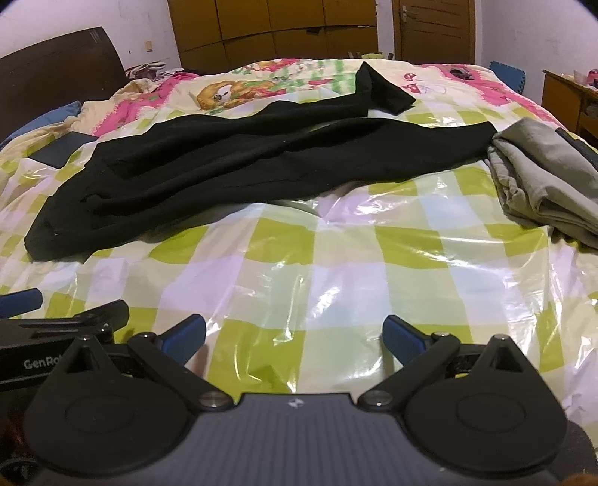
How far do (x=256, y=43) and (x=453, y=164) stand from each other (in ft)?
7.219

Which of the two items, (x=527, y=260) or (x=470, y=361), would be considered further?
(x=527, y=260)

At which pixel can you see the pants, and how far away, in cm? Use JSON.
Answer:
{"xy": [243, 165], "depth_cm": 35.4}

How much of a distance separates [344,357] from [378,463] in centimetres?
12.3

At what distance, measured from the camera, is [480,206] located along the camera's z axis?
25.9 cm

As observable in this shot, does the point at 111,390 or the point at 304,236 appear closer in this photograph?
the point at 111,390

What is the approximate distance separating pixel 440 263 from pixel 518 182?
17.9cm

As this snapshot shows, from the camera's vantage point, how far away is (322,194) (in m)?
0.314

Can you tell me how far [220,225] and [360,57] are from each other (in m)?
2.152

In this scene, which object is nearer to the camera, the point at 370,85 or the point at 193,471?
the point at 193,471

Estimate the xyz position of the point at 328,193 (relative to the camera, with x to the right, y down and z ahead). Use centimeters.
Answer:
(4.2, -6.8, 31.4)

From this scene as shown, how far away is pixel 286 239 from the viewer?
23.8 cm

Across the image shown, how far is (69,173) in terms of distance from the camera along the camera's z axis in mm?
475

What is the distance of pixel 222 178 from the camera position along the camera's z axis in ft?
1.094

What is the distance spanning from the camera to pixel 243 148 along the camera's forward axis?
0.372 m

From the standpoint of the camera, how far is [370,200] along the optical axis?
0.952 feet

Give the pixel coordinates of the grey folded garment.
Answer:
(542, 180)

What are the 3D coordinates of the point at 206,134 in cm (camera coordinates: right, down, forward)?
(-13.6, -18.6, 40.1)

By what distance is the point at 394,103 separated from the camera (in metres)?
0.490
